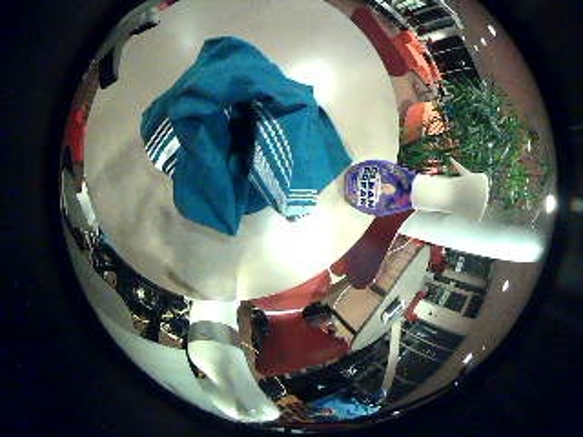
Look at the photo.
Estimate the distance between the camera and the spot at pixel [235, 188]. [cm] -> Maybe 15.9 cm.
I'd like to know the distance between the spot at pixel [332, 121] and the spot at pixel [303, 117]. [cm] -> My estimate is 15.6 cm.
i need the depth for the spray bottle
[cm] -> Roughly 16.9 cm from the viewpoint.
